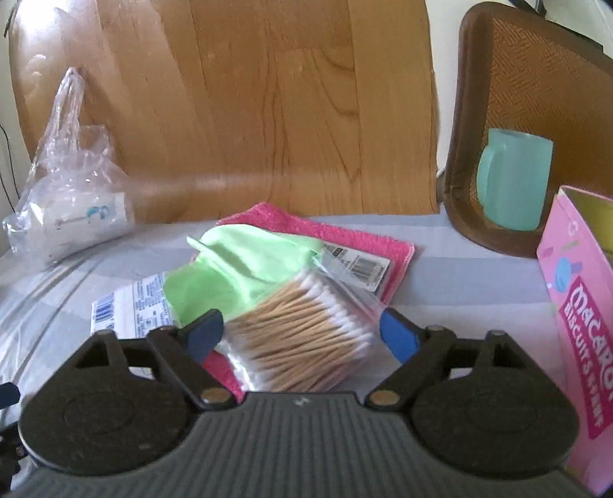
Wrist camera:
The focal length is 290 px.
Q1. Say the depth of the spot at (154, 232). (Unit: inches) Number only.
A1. 12.9

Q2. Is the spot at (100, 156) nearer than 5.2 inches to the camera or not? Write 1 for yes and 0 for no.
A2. 0

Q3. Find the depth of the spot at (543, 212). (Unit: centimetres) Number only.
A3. 25.0

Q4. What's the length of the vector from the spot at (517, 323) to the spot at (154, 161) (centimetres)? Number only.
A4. 46.6

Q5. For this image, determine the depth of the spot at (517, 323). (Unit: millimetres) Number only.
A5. 166

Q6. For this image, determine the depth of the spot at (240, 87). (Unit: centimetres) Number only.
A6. 30.3

